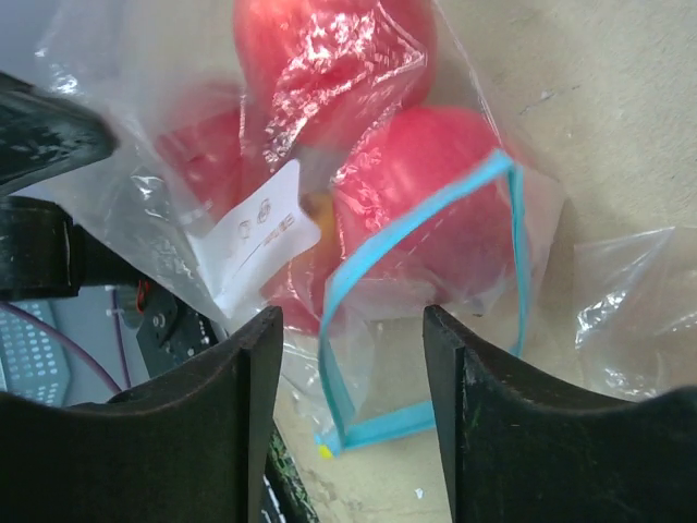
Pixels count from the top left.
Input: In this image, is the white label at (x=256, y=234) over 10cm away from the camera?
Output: Yes.
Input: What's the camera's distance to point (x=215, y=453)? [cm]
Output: 7.6
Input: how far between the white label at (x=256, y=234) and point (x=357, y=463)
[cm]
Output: 17.4
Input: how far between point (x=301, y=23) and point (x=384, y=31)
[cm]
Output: 3.1
